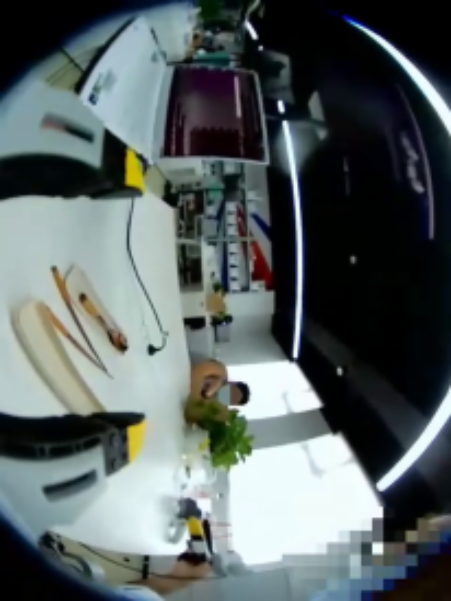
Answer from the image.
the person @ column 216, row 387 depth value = 1.40 m
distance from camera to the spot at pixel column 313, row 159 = 2.45 m
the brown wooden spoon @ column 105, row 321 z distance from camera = 0.35 m
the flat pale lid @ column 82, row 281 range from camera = 0.28 m
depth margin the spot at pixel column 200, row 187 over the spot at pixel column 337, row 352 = 0.81 m
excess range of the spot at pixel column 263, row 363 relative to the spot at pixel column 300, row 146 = 1.70 m
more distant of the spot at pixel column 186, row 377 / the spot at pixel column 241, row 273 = The spot at pixel column 241, row 273
